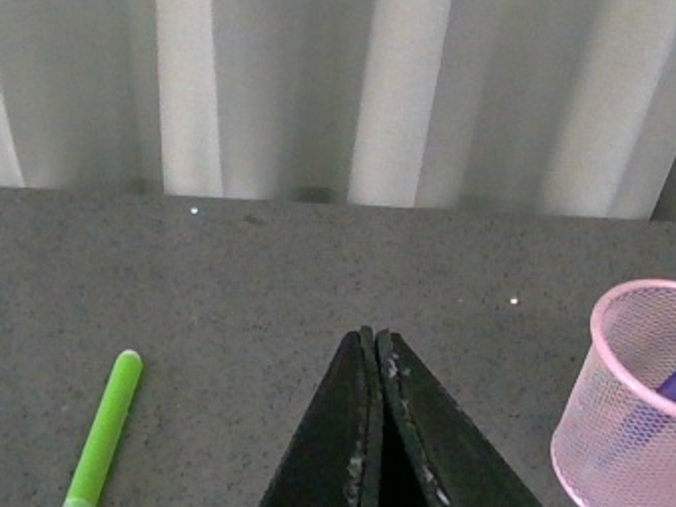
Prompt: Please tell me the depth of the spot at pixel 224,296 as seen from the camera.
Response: ~0.519 meters.

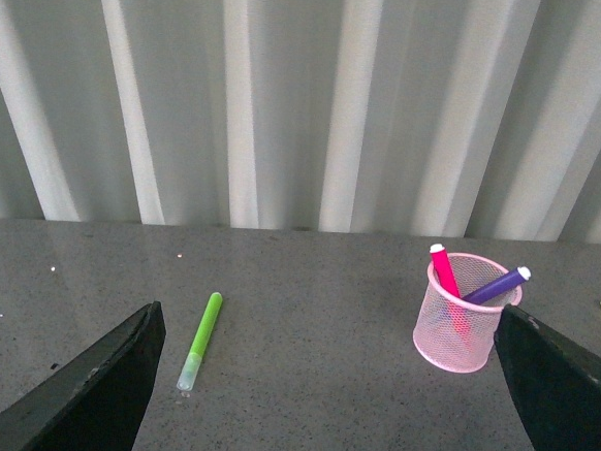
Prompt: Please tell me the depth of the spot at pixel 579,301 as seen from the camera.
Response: ~0.555 meters.

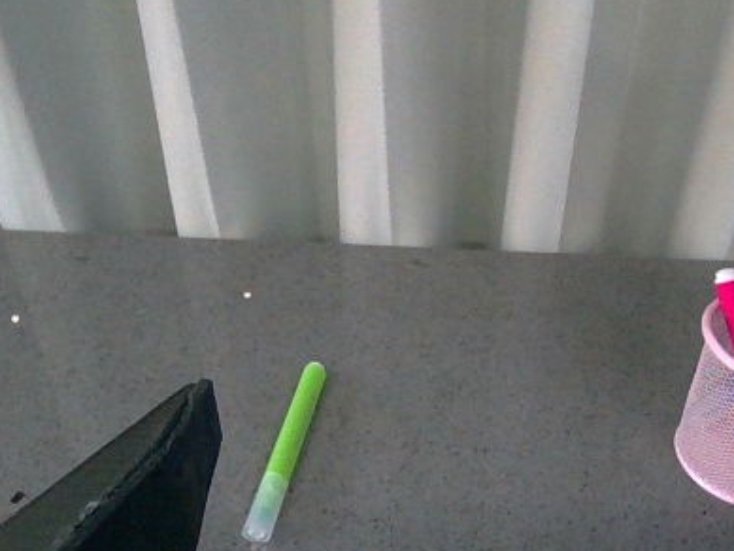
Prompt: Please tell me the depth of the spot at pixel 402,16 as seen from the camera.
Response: ~0.545 meters.

